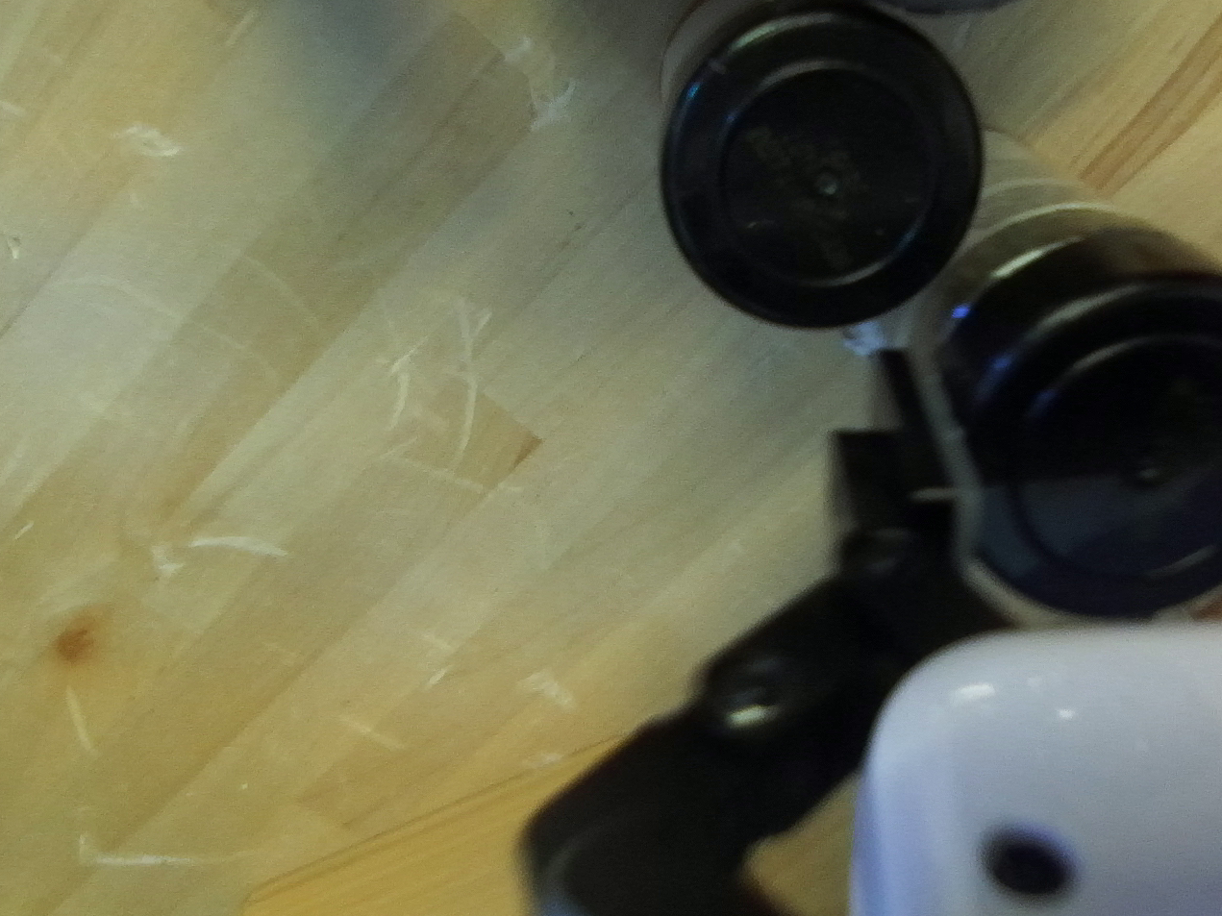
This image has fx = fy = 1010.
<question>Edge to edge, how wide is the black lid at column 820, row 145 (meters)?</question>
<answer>Somewhere near 0.044 m.</answer>
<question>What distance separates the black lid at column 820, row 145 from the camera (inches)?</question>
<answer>5.3 in or so.</answer>
